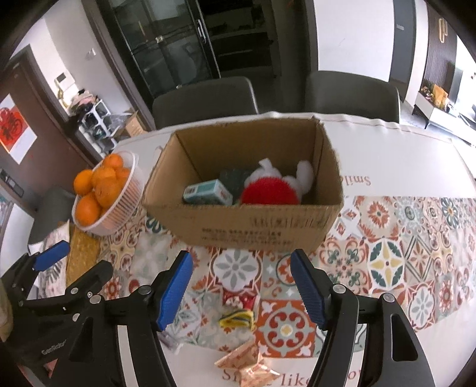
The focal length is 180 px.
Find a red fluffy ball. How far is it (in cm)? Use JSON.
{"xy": [267, 190], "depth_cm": 22.9}
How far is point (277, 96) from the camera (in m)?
1.440
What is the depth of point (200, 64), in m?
1.092
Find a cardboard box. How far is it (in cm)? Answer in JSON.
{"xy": [194, 156], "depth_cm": 32.2}
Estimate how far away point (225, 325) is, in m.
0.242
